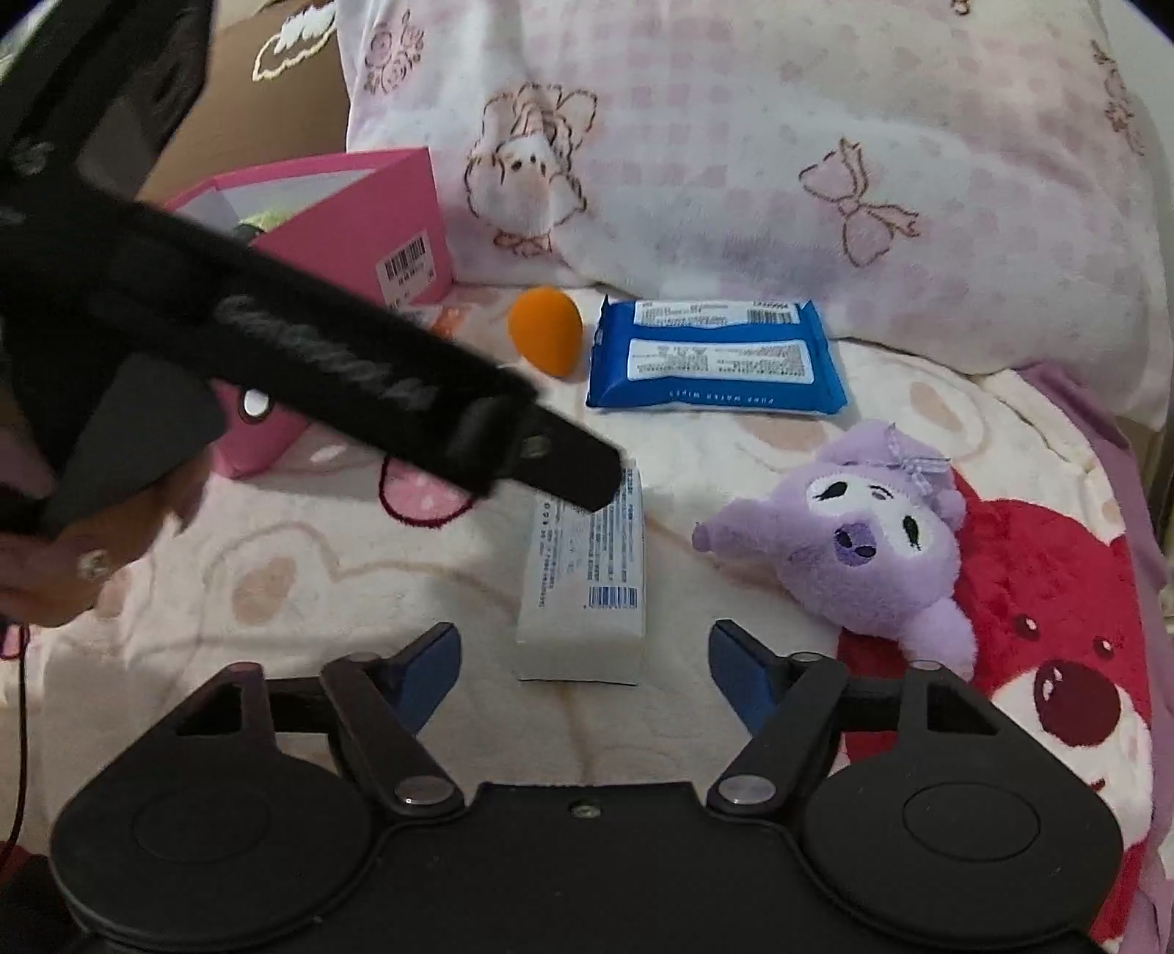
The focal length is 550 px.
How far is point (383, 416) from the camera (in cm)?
8.7
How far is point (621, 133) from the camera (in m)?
0.29
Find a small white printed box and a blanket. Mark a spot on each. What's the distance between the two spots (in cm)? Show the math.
Small white printed box: at (587, 580), depth ~ 18.4 cm
Blanket: at (293, 585), depth ~ 20.9 cm
Gap in the image plane ~ 12.6 cm
Depth gap = 20.9 - 18.4 = 2.5 cm
Straight-line distance = sqrt(gap in the image plane**2 + depth gap**2) = sqrt(12.6**2 + 2.5**2) = 12.8 cm
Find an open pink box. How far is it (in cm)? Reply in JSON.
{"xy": [345, 213], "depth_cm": 24.5}
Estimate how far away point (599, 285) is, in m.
0.34
